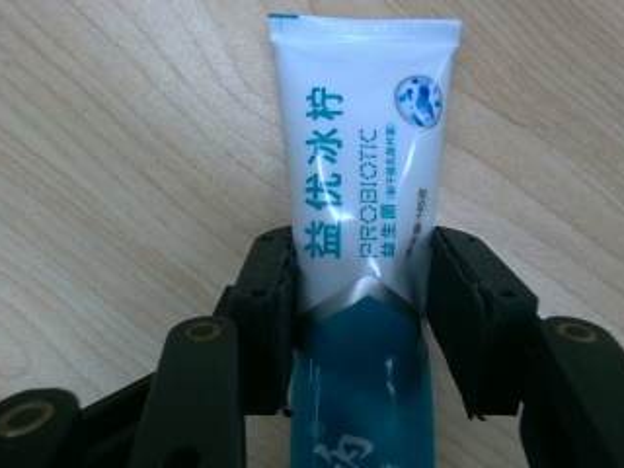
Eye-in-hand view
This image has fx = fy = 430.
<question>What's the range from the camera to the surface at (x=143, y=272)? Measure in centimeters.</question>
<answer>11.1 centimeters</answer>
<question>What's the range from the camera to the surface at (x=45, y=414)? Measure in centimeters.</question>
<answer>5.4 centimeters</answer>
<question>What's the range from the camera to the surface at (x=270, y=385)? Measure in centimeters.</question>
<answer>7.0 centimeters</answer>
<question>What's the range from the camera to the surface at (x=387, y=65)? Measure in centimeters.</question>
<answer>8.4 centimeters</answer>
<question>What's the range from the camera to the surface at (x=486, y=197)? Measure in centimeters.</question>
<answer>11.0 centimeters</answer>
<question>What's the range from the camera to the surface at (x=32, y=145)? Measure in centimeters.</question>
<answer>11.1 centimeters</answer>
